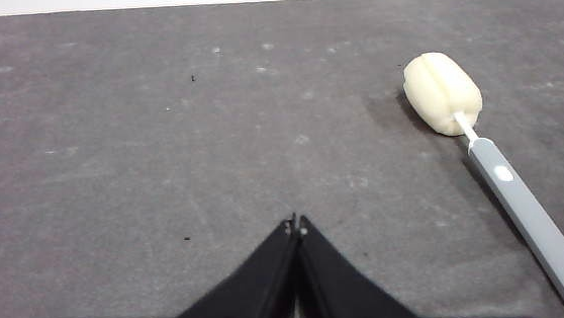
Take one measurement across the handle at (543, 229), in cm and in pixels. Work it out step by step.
Actual size ≈ 2.1 cm
Opposite edges: (526, 242), (553, 222)
Size in the image = √((553 − 526)² + (242 − 222)²) = 34 px
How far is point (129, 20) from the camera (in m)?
0.663
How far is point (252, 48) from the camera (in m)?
0.574
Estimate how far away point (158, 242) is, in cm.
29.1
